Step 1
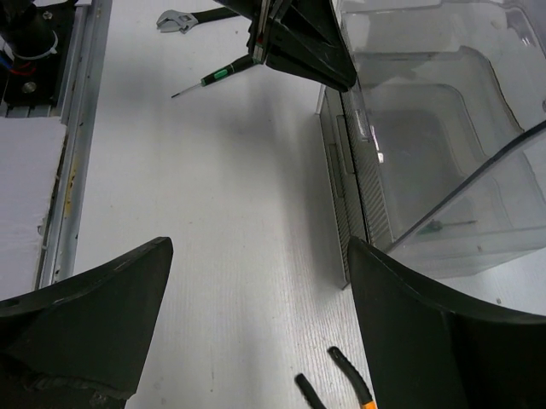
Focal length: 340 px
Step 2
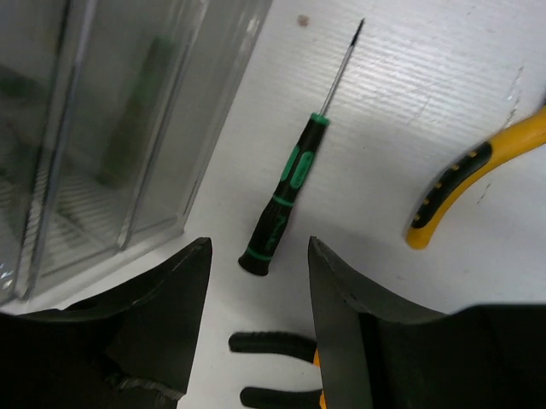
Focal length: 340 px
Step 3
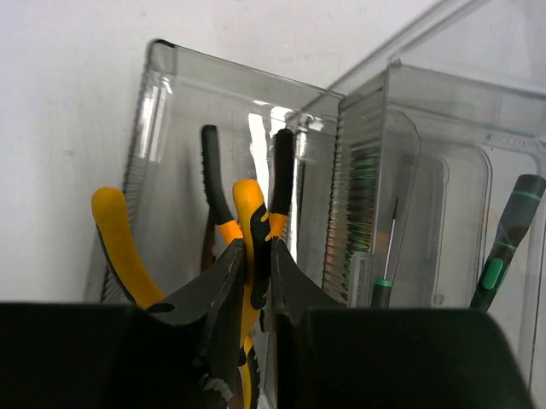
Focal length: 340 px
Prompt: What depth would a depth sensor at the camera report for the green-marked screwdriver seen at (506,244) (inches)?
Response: 8.2

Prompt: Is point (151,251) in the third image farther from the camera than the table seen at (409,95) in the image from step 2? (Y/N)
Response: Y.

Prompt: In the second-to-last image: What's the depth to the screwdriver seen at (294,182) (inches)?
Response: 7.1

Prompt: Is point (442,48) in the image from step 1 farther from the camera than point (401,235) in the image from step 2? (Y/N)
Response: Y.

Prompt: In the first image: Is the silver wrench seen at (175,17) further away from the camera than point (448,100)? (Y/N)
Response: Y.

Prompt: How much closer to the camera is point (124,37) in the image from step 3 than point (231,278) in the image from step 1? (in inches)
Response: 4.5

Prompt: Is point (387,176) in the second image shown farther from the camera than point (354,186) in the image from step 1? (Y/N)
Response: N.

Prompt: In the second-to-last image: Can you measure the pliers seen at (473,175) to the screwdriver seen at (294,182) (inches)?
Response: 3.4

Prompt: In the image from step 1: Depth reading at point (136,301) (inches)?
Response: 4.5

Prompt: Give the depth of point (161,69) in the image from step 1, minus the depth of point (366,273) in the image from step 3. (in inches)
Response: 14.1

